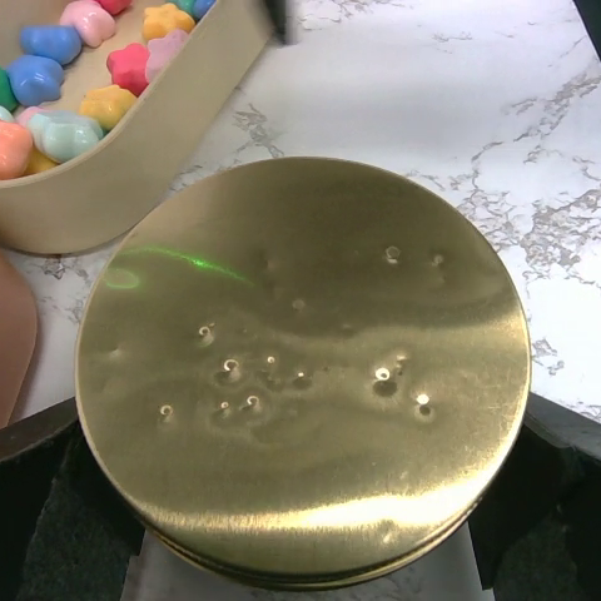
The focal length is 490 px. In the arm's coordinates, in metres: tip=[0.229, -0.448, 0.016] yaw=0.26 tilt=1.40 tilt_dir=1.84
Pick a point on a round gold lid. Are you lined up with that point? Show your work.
Round gold lid: pixel (302, 362)
Where the gripper would land if it went straight down: (308, 363)
Gap right in the image ≈ 0.004 m
Gap up in the image ≈ -0.025 m
Image right, in the arm's axes = (cos(yaw), sin(yaw)) = (cos(0.26), sin(0.26)) = (0.966, 0.257)
Image up, in the arm's axes = (-sin(yaw), cos(yaw)) = (-0.257, 0.966)
Move = gap right × image right + gap up × image up = 0.004 × (0.966, 0.257) + (-0.025) × (-0.257, 0.966) = (0.010, -0.023) m
Goal = tip + move = (0.229, -0.448) + (0.010, -0.023) = (0.239, -0.471) m
Length of the move = √(0.010² + (-0.023)²) = 0.025 m
Lined up (within 0.02 m)? 0.025 ≥ 0.02, so no
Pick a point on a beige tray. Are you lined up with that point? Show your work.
Beige tray: pixel (71, 207)
Where the gripper would land if it went straight down: (308, 363)
Gap right in the image ≈ -0.072 m
Gap up in the image ≈ 0.044 m
Image right, in the arm's axes = (cos(yaw), sin(yaw)) = (cos(0.26), sin(0.26)) = (0.966, 0.257)
Image up, in the arm's axes = (-sin(yaw), cos(yaw)) = (-0.257, 0.966)
Move = gap right × image right + gap up × image up = -0.072 × (0.966, 0.257) + 0.044 × (-0.257, 0.966) = (-0.081, 0.024) m
Goal = tip + move = (0.229, -0.448) + (-0.081, 0.024) = (0.148, -0.424) m
Length of the move = √((-0.081)² + 0.024²) = 0.084 m
Lined up (within 0.02 m)? 0.084 ≥ 0.02, so no
